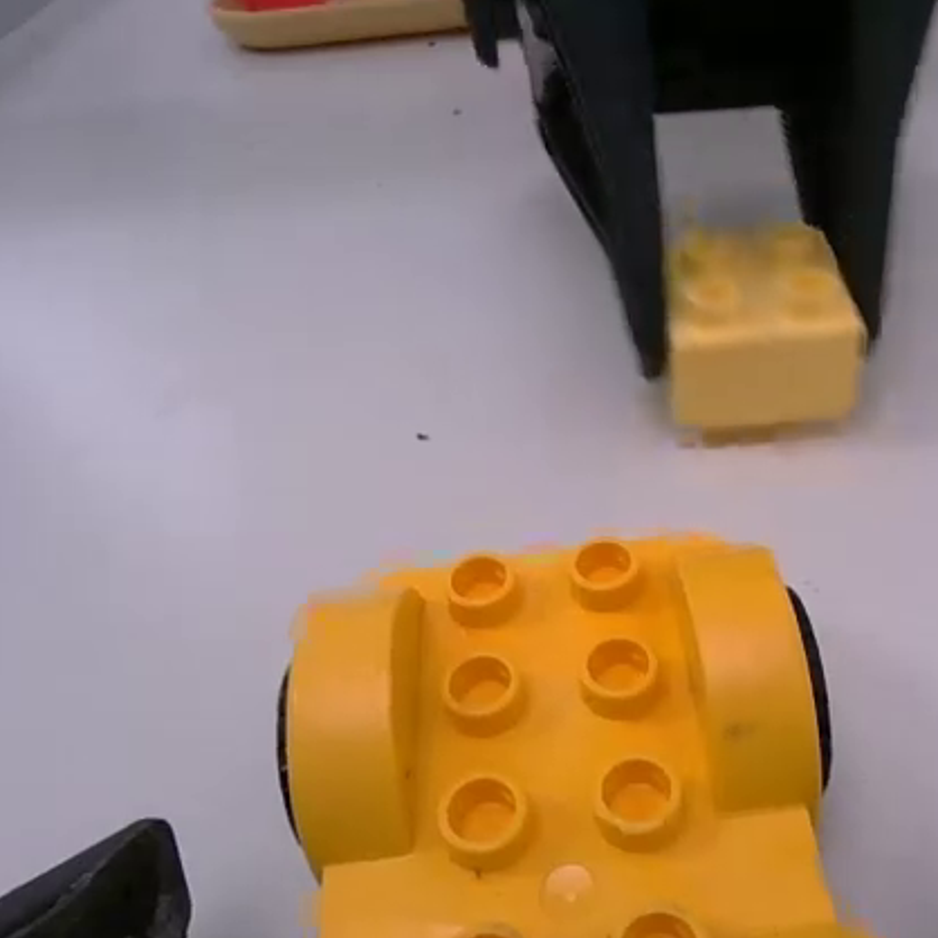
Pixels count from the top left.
[INFO] planar TCP move to the held block (meters): 0.028 right and 0.038 up
[INFO] forward reach from fingertips to the held block (meters): 0.079
